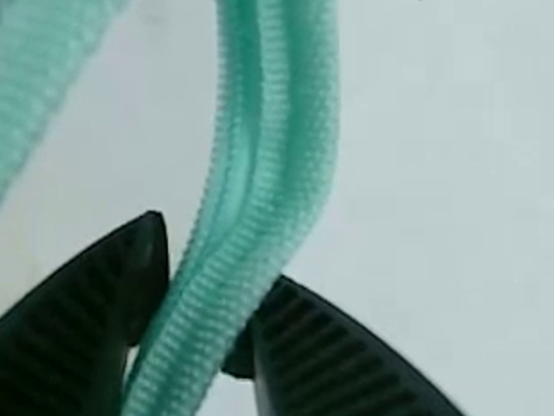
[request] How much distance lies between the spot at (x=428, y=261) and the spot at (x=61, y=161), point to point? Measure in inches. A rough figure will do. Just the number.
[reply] 4
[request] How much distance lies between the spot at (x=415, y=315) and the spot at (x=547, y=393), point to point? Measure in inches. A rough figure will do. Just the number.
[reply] 2
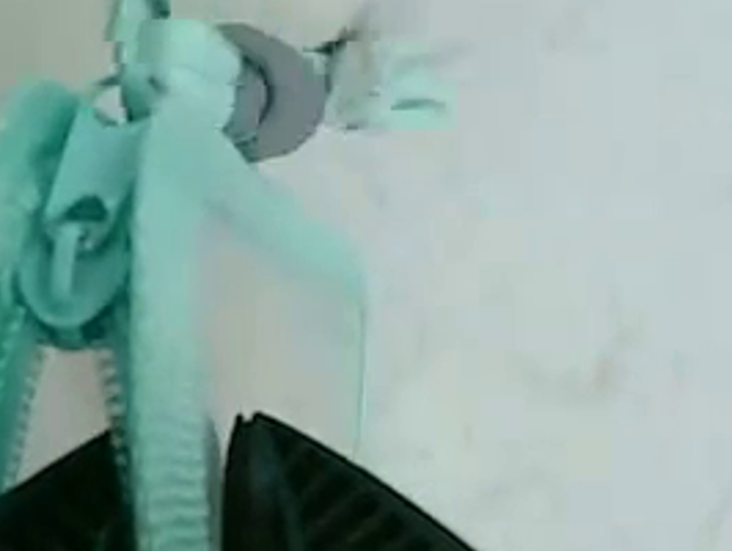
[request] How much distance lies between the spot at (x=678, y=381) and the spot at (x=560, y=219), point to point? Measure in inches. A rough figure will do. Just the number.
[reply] 2
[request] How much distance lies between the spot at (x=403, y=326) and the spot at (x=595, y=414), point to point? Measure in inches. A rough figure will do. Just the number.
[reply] 2
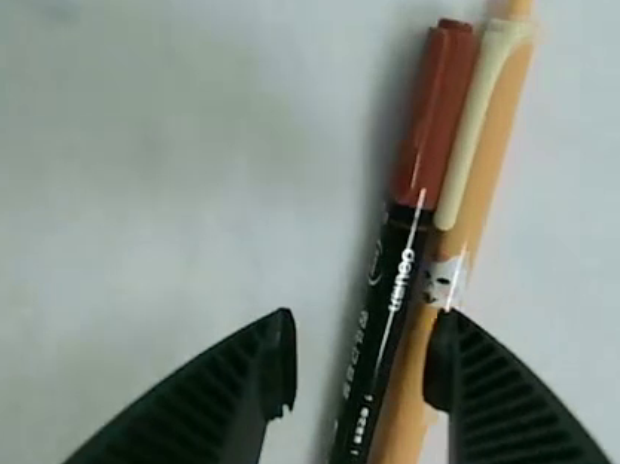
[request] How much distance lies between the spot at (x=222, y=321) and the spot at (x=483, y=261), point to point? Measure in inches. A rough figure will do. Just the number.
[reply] 3
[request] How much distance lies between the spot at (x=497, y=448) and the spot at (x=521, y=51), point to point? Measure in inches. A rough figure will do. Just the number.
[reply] 4
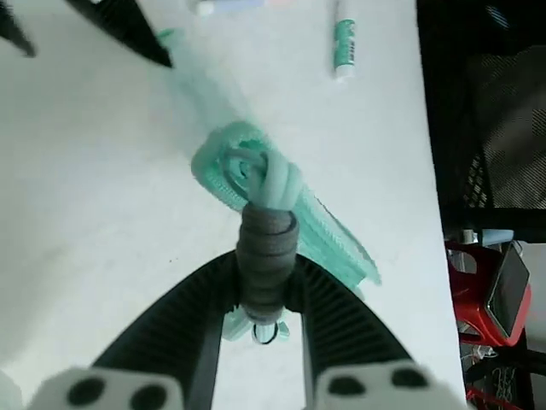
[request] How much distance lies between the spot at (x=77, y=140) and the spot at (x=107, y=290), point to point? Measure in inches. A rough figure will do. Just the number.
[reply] 4
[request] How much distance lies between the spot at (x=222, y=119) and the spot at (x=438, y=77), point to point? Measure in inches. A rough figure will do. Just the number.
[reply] 22
